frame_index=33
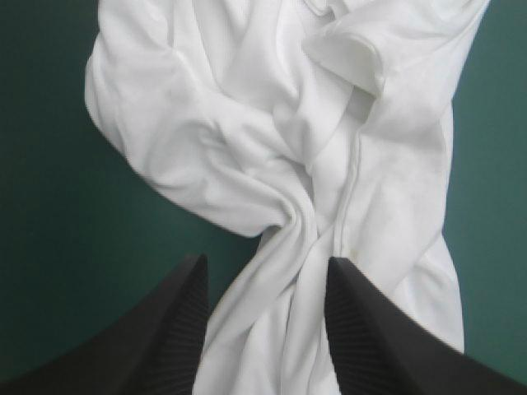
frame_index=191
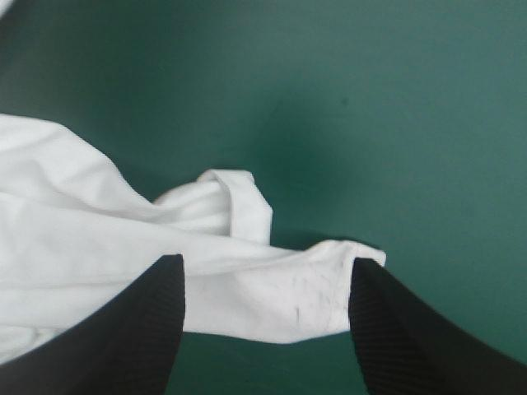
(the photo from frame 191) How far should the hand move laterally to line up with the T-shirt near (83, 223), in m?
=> Left: 0.104 m
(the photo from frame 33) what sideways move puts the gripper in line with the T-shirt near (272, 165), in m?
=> Right: 0.004 m
